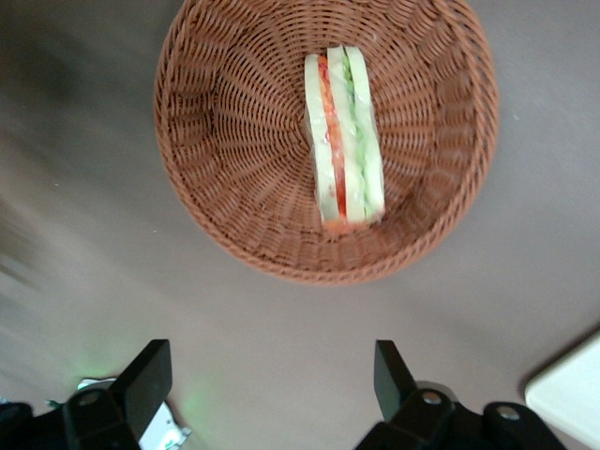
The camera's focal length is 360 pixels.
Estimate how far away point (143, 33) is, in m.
0.35
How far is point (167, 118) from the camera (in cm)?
32.7
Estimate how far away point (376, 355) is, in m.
0.14
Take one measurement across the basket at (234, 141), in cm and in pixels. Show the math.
Physical size ≈ 29.2 cm
Opposite edges: (157, 142), (495, 142)
Size in the image = 495 - 157 = 338 px
